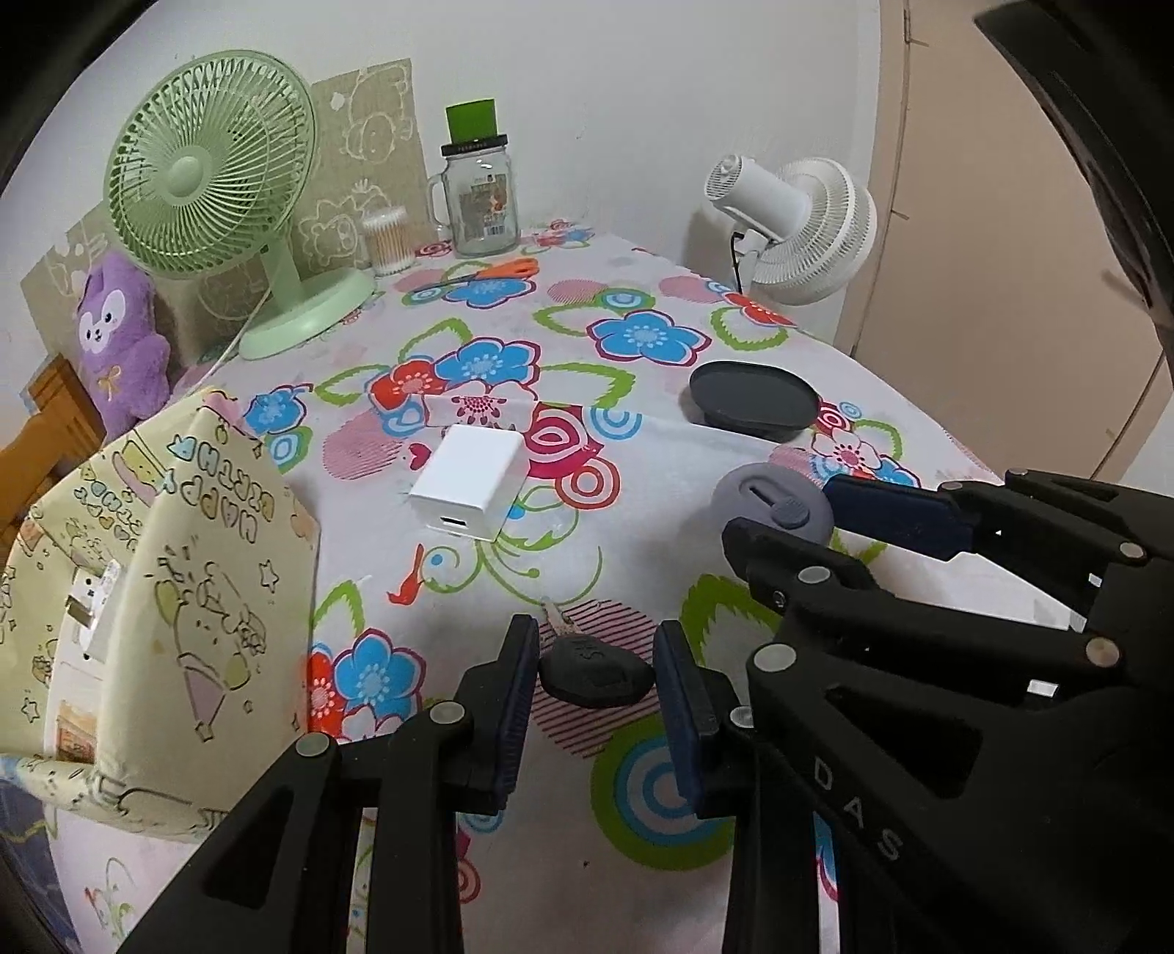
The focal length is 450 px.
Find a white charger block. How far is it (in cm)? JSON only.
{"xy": [467, 488], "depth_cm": 18.1}
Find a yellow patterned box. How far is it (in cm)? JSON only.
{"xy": [213, 548], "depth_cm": 10.7}
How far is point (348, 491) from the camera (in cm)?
21.6
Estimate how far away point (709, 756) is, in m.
0.066
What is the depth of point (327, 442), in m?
0.243
